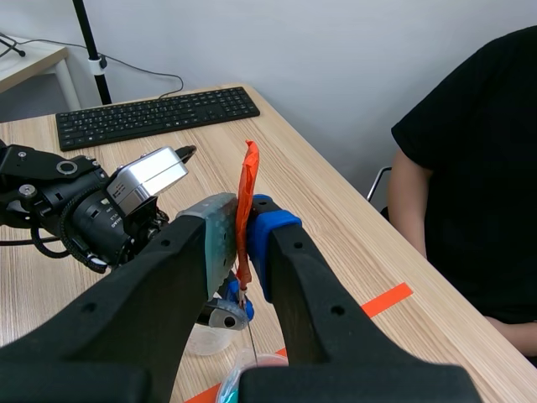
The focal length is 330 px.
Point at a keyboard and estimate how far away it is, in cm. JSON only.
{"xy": [159, 113], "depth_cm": 71.0}
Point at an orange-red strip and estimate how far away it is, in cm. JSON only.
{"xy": [246, 206], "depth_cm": 11.6}
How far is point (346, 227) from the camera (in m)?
0.556
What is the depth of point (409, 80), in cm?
79.6
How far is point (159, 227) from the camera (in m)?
0.272
